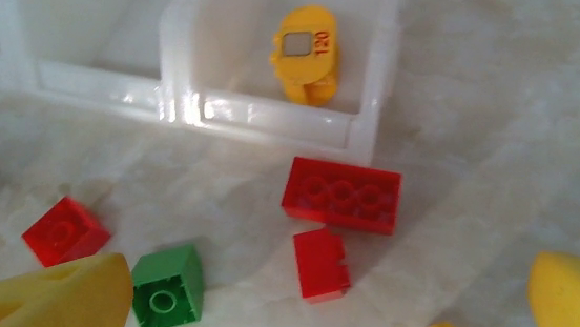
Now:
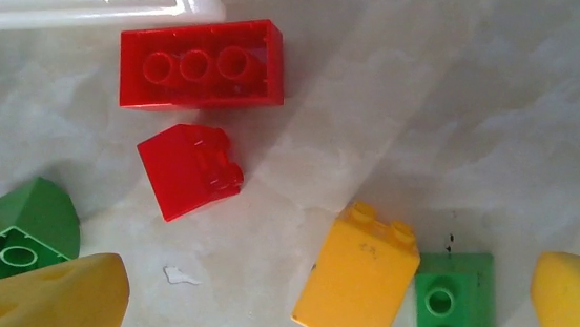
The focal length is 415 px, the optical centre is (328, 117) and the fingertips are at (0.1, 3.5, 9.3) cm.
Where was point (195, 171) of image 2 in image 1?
[333, 265]
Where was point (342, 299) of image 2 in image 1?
out of view
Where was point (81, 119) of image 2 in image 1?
[231, 210]
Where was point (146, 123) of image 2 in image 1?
[281, 225]
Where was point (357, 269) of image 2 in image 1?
out of view
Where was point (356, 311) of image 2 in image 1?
out of view
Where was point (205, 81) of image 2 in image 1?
[346, 204]
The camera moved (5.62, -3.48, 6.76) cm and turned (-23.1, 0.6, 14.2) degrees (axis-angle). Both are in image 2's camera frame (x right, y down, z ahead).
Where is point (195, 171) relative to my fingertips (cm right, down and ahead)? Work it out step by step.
Match in image 1: (333, 265)
Lens distortion: small
Corrected for the turn = (333, 265) rotated by (23.1, -0.6, -14.2) degrees = (342, 89)
Shift in x = 342 − 195 = 147 px
Pixels from centre = 342 − 328 = 14 px
Depth = (focal length × move right − pixels from centre × move ahead) / shift = (415 × 5.62 − 14 × 6.76) / 147 = (2332.3 − 94.64) / 147 = 2237.66 / 147 = 15.2 cm
Right of the camera = (x − centre x) × depth / focal length = (195 − 328) × 15.2 / 415 = -4.9 cm
Down from the camera = (y − centre y) × depth / focal length = (171 − 117) × 15.2 / 415 = 2.0 cm
From the fingertips = (right, down, depth) − fingertips = (-4.9, 2.0, 15.2) − (0.1, 3.5, 9.3) = (-5.0, -1.5, 5.9) cm
Between the fingers? no
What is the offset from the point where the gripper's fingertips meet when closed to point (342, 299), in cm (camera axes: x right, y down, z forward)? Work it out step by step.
Match in image 1: out of view, so can't triangulate
Estimated depth ≈ 13.8 cm
Right of the camera = (x − centre x) × depth / focal length = (342 − 328) × 13.8 / 415 = 0.5 cm
Down from the camera = (y − centre y) × depth / focal length = (299 − 117) × 13.8 / 415 = 6.1 cm
From the fingertips = (right, down, depth) − fingertips = (0.5, 6.1, 13.8) − (0.1, 3.5, 9.3) = (0.4, 2.6, 4.5) cm
Between the fingers? no
